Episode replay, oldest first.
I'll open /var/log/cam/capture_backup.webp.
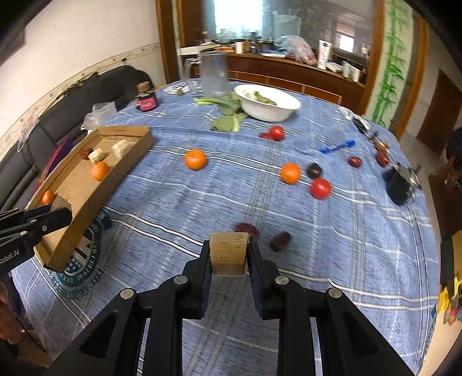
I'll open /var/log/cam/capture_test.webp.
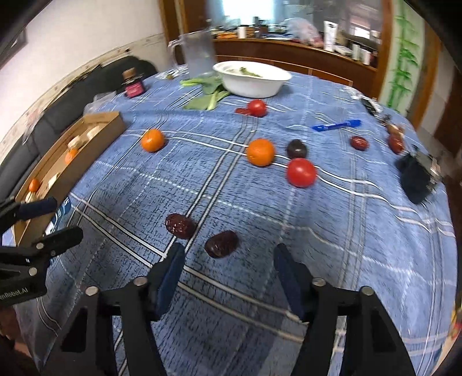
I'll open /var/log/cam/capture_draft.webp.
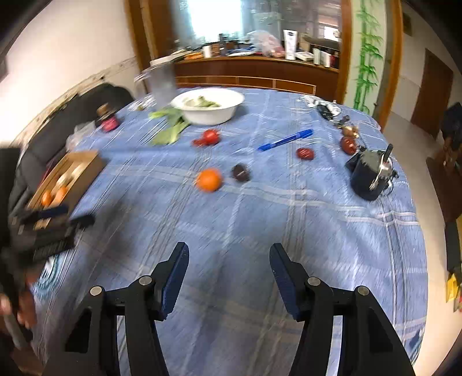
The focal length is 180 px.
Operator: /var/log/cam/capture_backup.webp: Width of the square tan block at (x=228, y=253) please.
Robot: 2.2 cm
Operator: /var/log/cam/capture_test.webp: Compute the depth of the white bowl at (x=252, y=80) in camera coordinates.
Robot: 24.4 cm
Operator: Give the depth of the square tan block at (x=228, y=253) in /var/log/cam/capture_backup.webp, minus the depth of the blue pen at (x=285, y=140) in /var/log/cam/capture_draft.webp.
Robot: -19.2 cm
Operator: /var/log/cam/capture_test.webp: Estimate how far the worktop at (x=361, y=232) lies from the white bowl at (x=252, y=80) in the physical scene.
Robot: 27.0 cm
